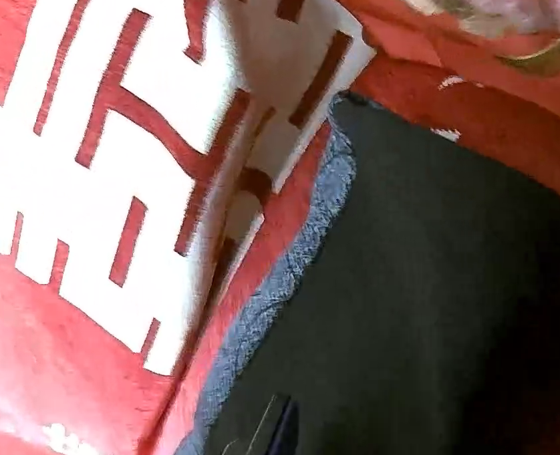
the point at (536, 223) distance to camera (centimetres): 8.7
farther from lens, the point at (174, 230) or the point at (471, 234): point at (174, 230)
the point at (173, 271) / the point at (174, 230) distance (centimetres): 3.2
